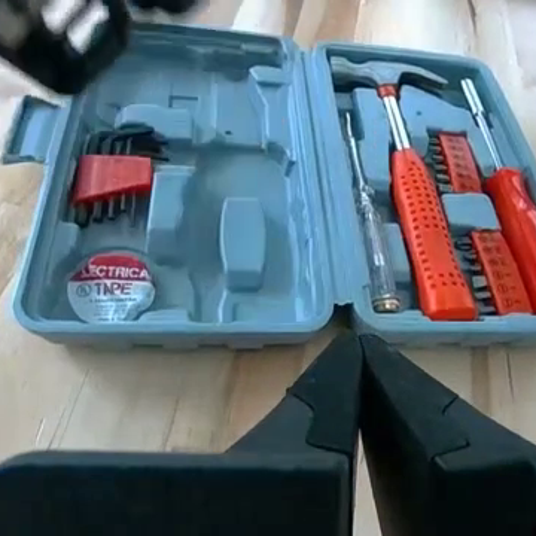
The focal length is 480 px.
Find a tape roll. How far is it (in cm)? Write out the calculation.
Position in the image: (113, 288)
Endpoints: (67, 287), (154, 287)
Size in pixels = 154 − 67 = 87 px
Actual size ≈ 3.4 cm
Depth = focal length × actual size ÷ size in pixels = 480 × 3.4 ÷ 87 = 18.8 cm
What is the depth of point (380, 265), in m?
0.216
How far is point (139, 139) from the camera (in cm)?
24.5
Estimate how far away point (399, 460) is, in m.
0.071
